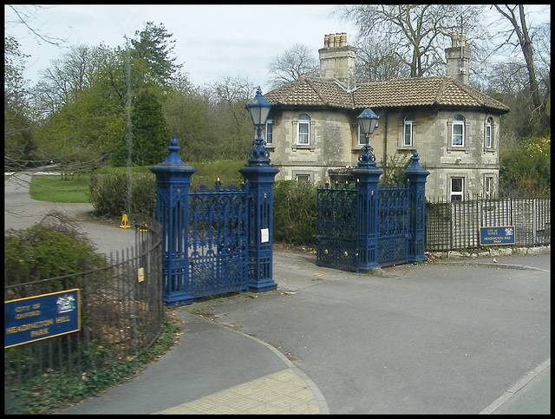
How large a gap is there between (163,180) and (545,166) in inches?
983

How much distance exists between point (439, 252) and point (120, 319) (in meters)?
12.7

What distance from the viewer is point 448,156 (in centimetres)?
2980

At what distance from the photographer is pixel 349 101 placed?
31.6 metres

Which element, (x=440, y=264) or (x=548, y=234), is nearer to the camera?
(x=440, y=264)

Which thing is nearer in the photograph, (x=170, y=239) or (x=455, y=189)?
(x=170, y=239)

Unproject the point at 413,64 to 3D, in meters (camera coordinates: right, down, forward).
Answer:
(9.32, -9.94, 41.88)

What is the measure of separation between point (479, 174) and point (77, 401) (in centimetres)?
2766

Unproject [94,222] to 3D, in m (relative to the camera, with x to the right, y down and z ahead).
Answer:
(-7.26, 0.52, 24.16)

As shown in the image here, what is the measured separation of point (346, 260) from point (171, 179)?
644 centimetres

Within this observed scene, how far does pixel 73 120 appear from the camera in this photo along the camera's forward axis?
583 inches

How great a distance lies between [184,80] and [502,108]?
23.1 meters

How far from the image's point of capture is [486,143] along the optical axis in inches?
1207

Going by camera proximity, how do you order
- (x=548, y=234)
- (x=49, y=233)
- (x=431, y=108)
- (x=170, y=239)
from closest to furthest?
(x=49, y=233) < (x=170, y=239) < (x=548, y=234) < (x=431, y=108)

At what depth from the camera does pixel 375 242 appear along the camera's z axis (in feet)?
49.2

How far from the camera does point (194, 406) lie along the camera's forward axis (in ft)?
19.2

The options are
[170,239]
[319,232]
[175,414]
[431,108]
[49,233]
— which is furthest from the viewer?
[431,108]

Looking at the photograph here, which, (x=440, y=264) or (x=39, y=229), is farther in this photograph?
(x=440, y=264)

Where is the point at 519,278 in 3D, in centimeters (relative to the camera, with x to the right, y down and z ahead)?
(577, 163, 1452)

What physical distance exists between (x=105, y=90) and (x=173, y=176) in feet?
76.4

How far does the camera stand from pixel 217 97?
48594 mm

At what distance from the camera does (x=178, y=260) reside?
10188 mm

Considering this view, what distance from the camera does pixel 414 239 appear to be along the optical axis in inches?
643
